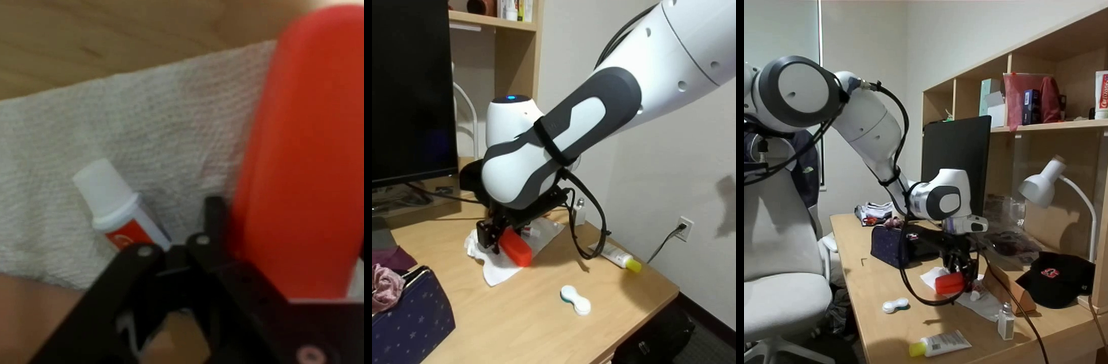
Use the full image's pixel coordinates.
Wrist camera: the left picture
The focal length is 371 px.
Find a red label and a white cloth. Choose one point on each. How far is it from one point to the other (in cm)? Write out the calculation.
Red label: at (129, 234), depth ≈ 15.8 cm
White cloth: at (138, 126), depth ≈ 15.4 cm
Difference in the image plane ≈ 4.5 cm
Depth difference = 15.8 - 15.4 = 0.4 cm
Distance = √(difference in the image plane² + depth difference²) = √(4.5² + 0.4²) = 4.5 cm
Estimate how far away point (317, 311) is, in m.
0.09
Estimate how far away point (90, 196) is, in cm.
15.8
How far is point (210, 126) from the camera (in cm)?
15.1
